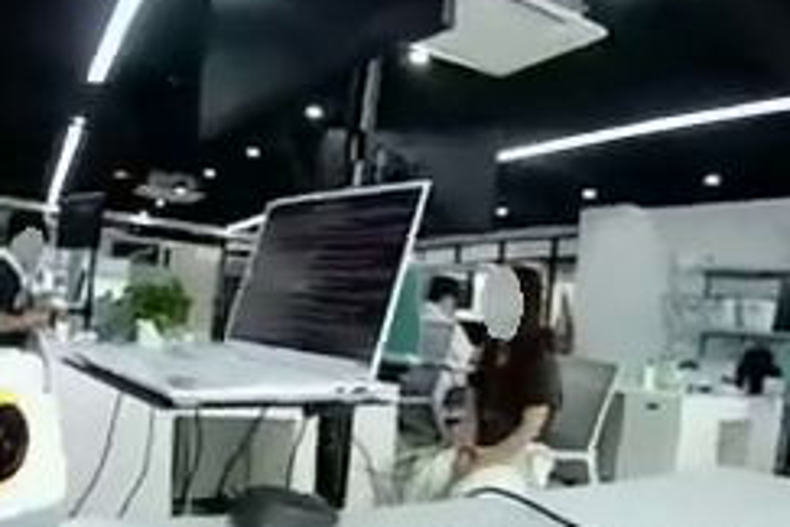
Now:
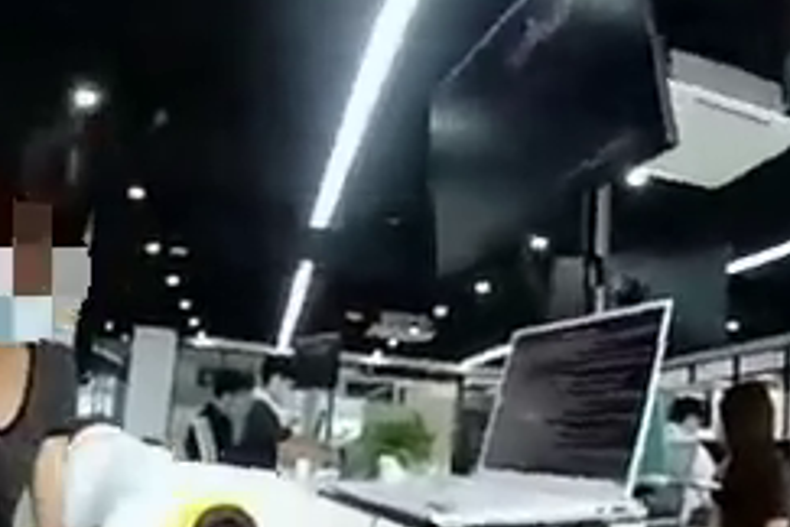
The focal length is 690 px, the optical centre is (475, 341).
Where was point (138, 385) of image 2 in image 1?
out of view
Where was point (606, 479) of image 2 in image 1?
[350, 357]
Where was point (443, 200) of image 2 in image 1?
[213, 60]
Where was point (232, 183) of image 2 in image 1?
[12, 36]
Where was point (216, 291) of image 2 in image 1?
out of view
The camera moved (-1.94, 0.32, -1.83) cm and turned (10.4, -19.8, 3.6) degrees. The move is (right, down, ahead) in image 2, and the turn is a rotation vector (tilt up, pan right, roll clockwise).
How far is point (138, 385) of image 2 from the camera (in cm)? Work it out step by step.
Same point in image 1: out of view, so can't triangulate
Depth ~ 656.2 cm
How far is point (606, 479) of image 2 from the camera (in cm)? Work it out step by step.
Same point in image 1: (350, 357)
Lens distortion: small
Without the rotation = (350, 357) rotated by (-10.4, 19.8, -3.6) degrees = (597, 486)
Parallax in x = 597 - 606 = -9 px, too small to triangulate
Depth ~ 76.5 cm
